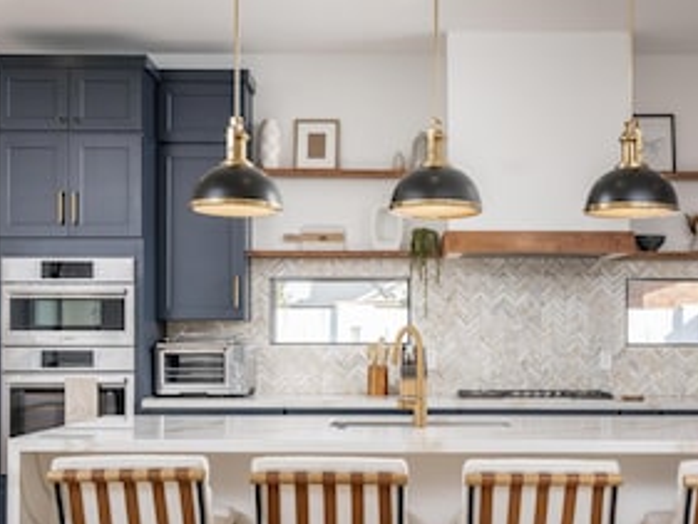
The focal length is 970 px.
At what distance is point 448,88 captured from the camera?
17.5 ft

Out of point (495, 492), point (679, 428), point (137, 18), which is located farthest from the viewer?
point (137, 18)

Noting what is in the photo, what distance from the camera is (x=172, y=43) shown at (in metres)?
5.89

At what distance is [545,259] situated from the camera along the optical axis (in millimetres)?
5808

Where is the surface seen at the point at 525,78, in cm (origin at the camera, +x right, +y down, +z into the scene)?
(96, -99, 530)

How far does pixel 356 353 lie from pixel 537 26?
85.7 inches

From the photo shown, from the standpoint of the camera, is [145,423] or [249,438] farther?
[145,423]

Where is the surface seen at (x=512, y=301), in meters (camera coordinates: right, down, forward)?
(1.00, 0.24, 5.86)

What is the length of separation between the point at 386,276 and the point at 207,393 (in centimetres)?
130

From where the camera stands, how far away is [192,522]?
9.76 ft

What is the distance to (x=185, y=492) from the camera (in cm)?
296

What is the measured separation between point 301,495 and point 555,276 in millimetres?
3324

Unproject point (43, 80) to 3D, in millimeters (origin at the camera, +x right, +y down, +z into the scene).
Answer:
(-1705, -1008, 5699)

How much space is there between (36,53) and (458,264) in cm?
275

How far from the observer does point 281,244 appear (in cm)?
594

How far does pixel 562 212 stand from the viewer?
521 cm

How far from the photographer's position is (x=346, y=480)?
2.90m

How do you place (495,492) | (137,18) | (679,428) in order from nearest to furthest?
1. (495,492)
2. (679,428)
3. (137,18)

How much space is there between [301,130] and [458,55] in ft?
3.79

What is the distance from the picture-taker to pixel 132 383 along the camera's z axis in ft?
18.1

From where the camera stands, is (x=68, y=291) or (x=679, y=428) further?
(x=68, y=291)

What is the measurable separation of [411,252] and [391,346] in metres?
0.59

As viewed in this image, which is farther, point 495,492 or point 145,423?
point 145,423
